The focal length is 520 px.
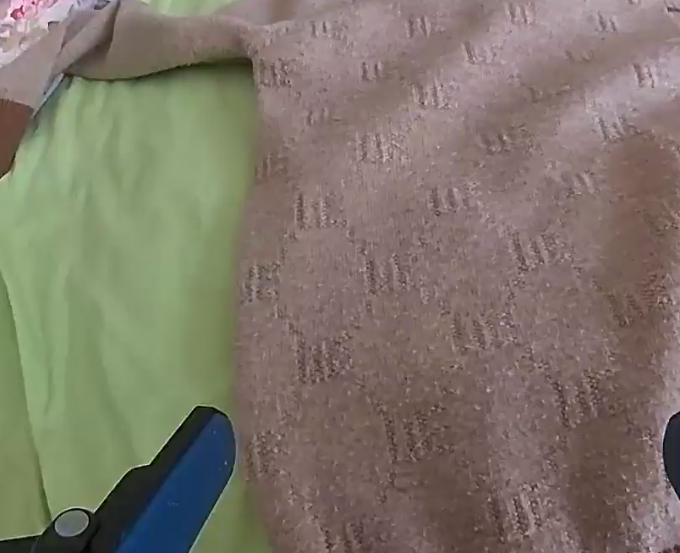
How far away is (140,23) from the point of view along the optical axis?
37.0 centimetres

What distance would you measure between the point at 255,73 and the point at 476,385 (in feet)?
0.793

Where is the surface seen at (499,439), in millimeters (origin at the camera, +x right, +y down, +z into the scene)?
(57, 61, 180)

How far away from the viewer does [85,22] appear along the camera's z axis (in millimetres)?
401

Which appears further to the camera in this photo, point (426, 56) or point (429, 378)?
point (426, 56)

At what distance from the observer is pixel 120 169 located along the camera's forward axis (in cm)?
33.2

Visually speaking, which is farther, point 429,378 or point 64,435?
point 64,435

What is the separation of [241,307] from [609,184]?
0.606 ft

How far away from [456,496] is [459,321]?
0.071 meters

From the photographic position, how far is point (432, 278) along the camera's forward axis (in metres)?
0.224

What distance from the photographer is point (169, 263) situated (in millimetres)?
273

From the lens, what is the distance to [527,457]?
0.174 m

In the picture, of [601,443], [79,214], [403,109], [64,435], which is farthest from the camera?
[79,214]

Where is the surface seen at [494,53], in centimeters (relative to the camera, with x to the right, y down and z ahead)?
(9.0, -13.6, 29.0)

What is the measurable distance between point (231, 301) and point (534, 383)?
142mm

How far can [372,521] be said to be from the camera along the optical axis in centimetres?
18.0

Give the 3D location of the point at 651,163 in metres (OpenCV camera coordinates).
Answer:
(0.154, -0.057, 0.224)

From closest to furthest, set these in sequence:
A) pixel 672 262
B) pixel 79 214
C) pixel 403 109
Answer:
pixel 672 262 → pixel 403 109 → pixel 79 214

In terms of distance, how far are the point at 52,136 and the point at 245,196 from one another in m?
0.228

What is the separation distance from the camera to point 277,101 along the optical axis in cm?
31.0

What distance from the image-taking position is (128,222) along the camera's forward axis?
300 mm

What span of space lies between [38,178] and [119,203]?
4.37 inches

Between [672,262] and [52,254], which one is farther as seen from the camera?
[52,254]
